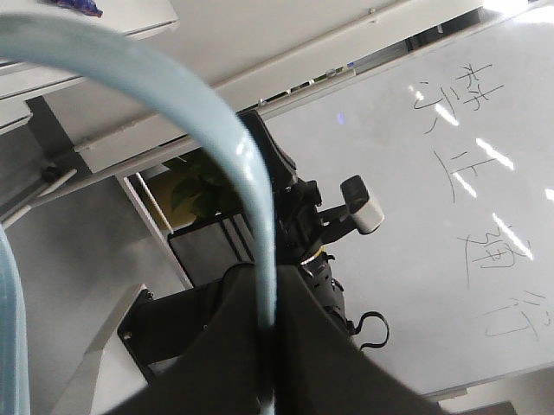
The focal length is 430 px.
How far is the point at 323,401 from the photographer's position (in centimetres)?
6.1

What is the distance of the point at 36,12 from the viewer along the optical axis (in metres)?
0.523

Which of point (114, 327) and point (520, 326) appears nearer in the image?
point (114, 327)

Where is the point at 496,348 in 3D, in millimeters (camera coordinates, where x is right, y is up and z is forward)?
(680, -468, 1242)

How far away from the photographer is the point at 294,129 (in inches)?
43.58

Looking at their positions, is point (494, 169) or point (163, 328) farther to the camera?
point (494, 169)

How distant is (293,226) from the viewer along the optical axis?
0.408 m

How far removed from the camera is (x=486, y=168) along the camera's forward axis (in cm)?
105.4

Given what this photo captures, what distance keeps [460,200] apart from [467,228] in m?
0.084

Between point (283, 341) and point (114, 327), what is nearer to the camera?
point (283, 341)

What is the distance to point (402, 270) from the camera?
3.854 ft

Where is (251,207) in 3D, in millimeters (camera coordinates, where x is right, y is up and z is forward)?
(-2, -4, 88)

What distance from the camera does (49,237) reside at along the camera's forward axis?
1.438 m

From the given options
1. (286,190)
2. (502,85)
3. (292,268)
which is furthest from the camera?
(502,85)

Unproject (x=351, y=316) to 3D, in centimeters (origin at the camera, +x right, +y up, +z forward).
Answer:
(26.6, -39.0, 128.9)

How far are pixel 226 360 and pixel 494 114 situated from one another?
1.107 meters

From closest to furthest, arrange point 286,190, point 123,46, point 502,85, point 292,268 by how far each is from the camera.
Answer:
point 123,46
point 292,268
point 286,190
point 502,85

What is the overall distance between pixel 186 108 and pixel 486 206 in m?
1.164

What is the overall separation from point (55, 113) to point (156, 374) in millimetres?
1055

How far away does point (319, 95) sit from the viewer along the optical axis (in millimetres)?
1076

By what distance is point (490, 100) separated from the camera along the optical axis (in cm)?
100.1

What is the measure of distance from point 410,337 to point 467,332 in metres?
0.157

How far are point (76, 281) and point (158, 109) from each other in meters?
1.617
